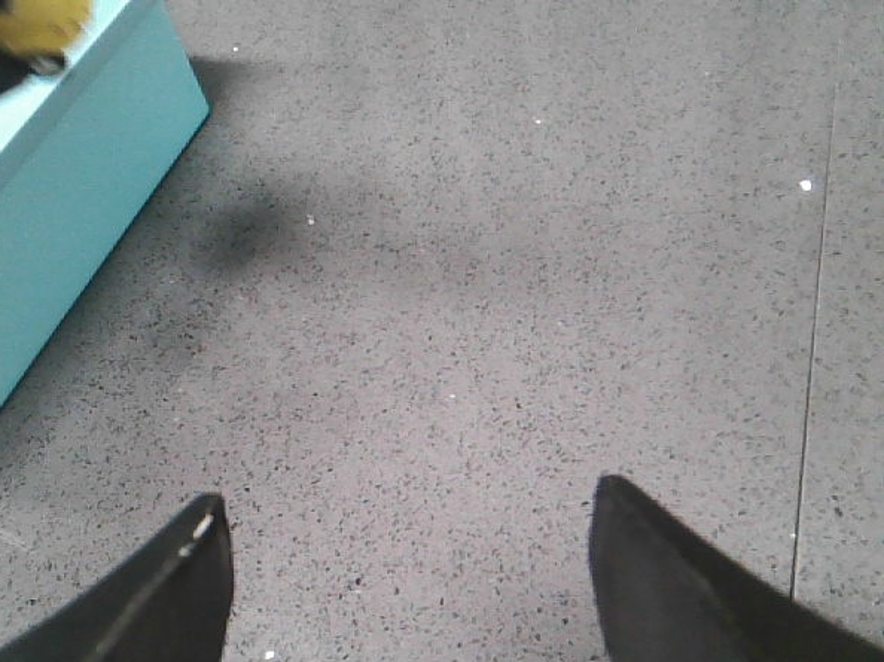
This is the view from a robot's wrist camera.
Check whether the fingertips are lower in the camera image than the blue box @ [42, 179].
yes
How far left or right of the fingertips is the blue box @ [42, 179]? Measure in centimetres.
20 centimeters left
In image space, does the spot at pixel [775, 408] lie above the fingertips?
yes
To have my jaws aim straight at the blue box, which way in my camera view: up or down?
up
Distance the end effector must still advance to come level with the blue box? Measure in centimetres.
roughly 31 centimeters
